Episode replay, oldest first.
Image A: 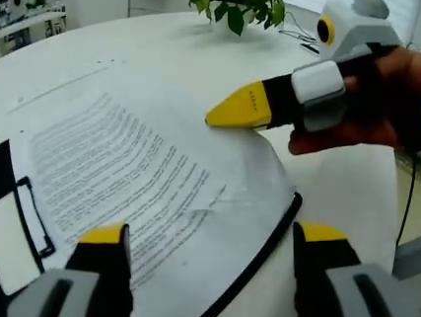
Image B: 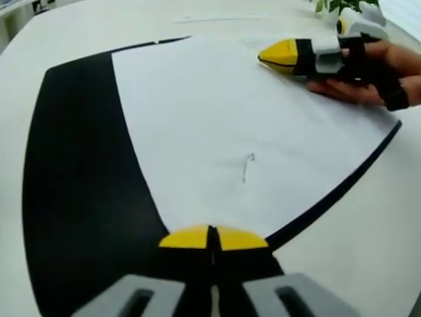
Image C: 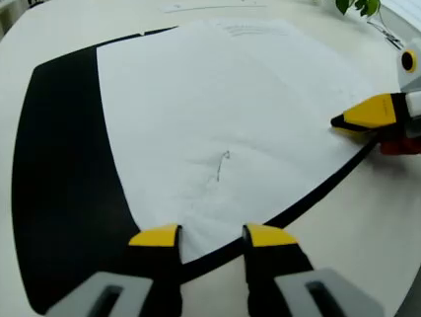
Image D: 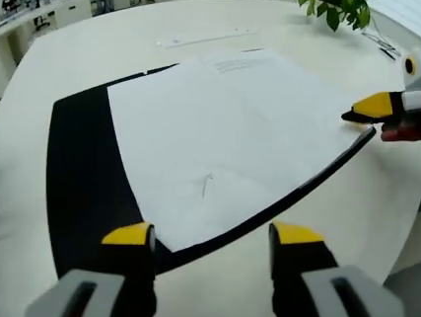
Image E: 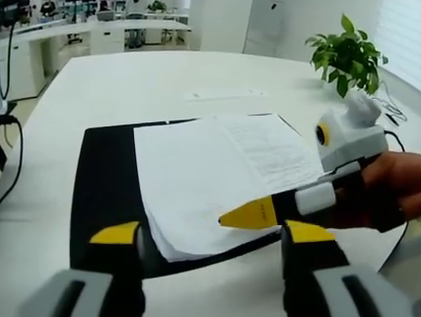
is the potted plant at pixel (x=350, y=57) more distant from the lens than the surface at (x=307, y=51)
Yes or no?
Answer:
no
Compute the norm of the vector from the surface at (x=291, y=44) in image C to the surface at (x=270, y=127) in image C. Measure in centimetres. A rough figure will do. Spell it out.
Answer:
twenty centimetres
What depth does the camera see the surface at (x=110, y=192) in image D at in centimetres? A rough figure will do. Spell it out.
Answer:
twenty centimetres
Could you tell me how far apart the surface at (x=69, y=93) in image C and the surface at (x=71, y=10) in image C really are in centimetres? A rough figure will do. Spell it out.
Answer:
forty-two centimetres
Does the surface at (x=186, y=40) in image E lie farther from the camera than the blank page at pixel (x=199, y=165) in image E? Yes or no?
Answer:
yes
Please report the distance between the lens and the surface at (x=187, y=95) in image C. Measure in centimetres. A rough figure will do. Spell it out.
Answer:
nineteen centimetres
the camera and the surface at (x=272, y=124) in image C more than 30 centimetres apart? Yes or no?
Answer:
no
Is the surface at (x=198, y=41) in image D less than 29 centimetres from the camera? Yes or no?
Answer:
no
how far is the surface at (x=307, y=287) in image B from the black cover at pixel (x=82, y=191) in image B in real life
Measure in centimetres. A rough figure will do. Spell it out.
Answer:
fifteen centimetres
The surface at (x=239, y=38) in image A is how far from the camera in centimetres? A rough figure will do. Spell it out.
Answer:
sixty-four centimetres
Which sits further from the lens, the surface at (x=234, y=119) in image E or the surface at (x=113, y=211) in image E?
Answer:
the surface at (x=234, y=119) in image E
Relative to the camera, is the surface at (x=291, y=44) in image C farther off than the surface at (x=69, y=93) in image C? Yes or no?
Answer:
yes
